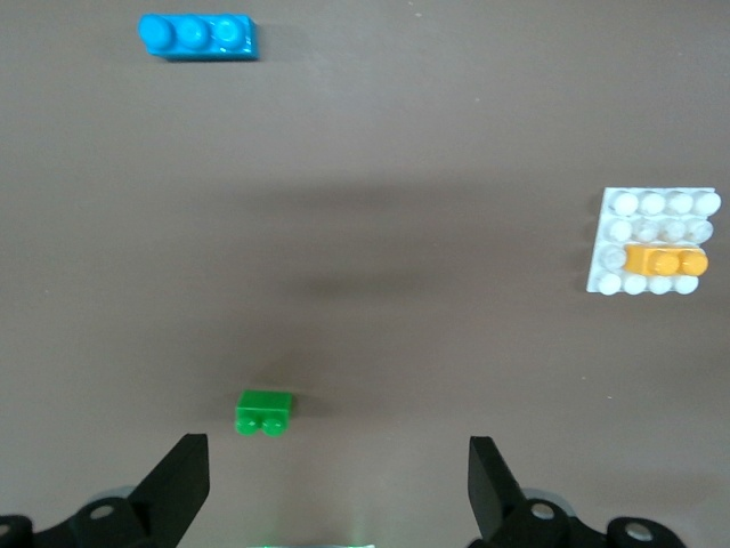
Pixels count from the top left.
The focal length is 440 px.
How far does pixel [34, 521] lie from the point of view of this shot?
0.633 metres
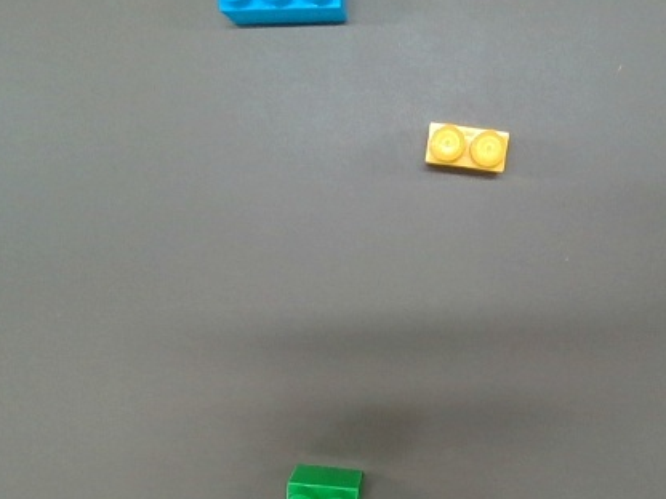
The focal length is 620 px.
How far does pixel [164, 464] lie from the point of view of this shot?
0.588 metres
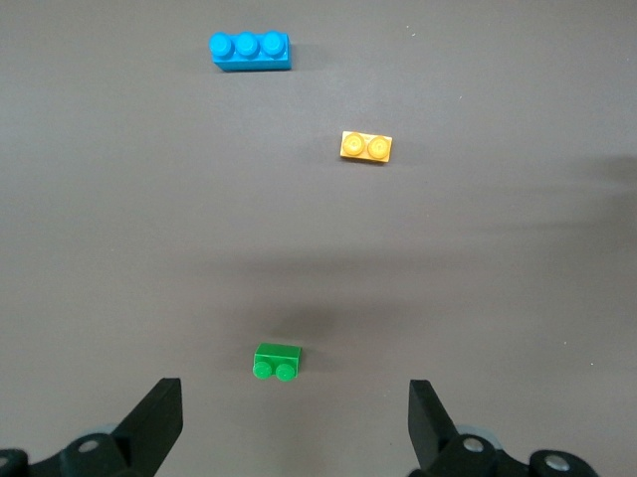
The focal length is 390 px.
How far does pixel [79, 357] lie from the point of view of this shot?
0.597 metres
